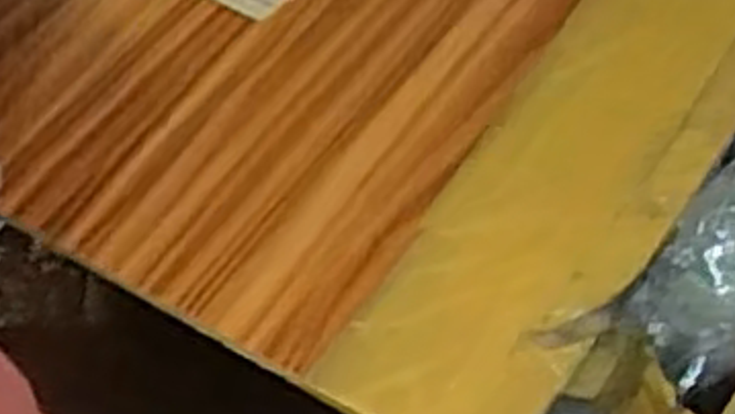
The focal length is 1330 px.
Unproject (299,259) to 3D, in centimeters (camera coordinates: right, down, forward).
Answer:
(-3.0, 2.3, 59.5)

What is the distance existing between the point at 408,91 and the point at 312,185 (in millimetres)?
83

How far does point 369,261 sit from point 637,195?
129 millimetres

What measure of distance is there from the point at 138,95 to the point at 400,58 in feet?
0.44

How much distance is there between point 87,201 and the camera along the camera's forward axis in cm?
62.5

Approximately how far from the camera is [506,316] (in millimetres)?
567

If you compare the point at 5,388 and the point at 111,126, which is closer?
the point at 5,388

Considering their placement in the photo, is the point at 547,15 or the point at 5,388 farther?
the point at 547,15

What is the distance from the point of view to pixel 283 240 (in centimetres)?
60.5

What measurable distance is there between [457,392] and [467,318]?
36 mm

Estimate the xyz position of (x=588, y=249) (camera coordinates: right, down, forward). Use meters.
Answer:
(0.098, 0.019, 0.587)

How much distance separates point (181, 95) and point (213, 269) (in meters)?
0.12

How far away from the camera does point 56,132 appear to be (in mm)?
657

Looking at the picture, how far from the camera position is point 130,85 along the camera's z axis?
679 mm

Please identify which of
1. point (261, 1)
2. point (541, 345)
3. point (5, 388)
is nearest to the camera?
point (5, 388)

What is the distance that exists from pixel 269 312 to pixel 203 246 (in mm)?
51

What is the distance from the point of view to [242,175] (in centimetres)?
63.2

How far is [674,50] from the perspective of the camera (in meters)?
0.68

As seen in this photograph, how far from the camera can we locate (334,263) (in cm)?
59.0

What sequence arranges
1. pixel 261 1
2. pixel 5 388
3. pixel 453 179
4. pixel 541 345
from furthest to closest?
1. pixel 261 1
2. pixel 453 179
3. pixel 541 345
4. pixel 5 388

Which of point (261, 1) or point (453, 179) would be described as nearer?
point (453, 179)

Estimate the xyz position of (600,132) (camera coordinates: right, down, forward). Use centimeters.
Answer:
(11.3, -3.6, 64.4)

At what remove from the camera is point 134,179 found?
0.64m
